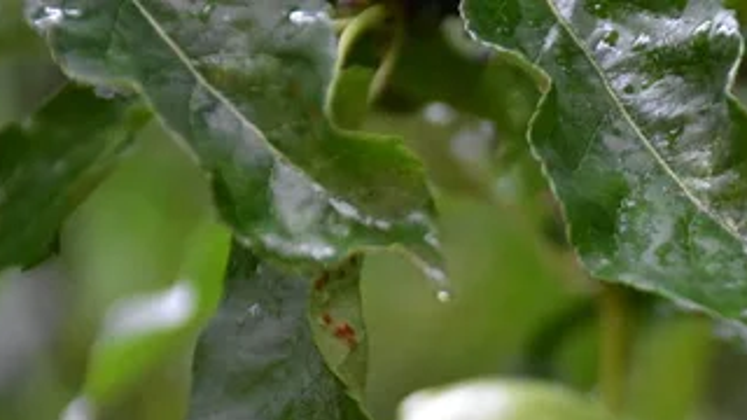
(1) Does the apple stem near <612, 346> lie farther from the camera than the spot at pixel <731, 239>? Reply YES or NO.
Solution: YES
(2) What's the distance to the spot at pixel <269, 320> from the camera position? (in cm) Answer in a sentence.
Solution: The camera sees the spot at pixel <269, 320> at a depth of 24.9 centimetres.
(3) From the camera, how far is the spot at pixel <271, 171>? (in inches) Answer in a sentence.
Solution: The distance between the lens and the spot at pixel <271, 171> is 9.3 inches.
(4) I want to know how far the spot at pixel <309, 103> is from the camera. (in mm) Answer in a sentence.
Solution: Seen from the camera, the spot at pixel <309, 103> lies at a depth of 238 millimetres.
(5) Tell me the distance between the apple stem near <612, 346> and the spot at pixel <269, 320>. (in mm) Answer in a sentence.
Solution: From the apple stem near <612, 346> to the spot at pixel <269, 320> it is 104 millimetres.
